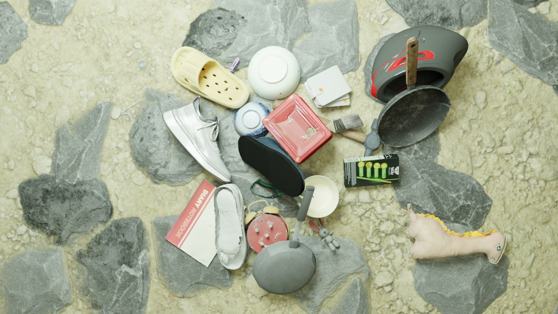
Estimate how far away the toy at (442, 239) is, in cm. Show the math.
Edge pixels: (407, 229), (500, 258)
Actual size parallel to the image plane ≈ 26.6 cm
Apparent size = sqrt((500 - 407)^2 + (258 - 229)^2) = 97 px
Focal length ≈ 400 px
Distance from the camera = focal length * actual size / apparent size = 400 * 26.6 / 97 = 109.7 cm
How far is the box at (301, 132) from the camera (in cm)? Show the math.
Edge pixels: (277, 107), (316, 151)
Actual size parallel to the image plane ≈ 16.0 cm
Apparent size = sqrt((316 - 277)^2 + (151 - 107)^2) = 59 px
Distance from the camera = focal length * actual size / apparent size = 400 * 16.0 / 59 = 108.5 cm
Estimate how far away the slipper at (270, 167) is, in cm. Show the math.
Edge pixels: (240, 136), (304, 188)
Actual size parallel to the image plane ≈ 22.2 cm
Apparent size = sqrt((304 - 240)^2 + (188 - 136)^2) = 82 px
Distance from the camera = focal length * actual size / apparent size = 400 * 22.2 / 82 = 108.3 cm
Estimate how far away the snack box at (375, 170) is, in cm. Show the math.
Edge pixels: (343, 173), (400, 168)
Actual size parallel to the image plane ≈ 15.7 cm
Apparent size = sqrt((400 - 343)^2 + (173 - 168)^2) = 57 px
Distance from the camera = focal length * actual size / apparent size = 400 * 15.7 / 57 = 110.2 cm
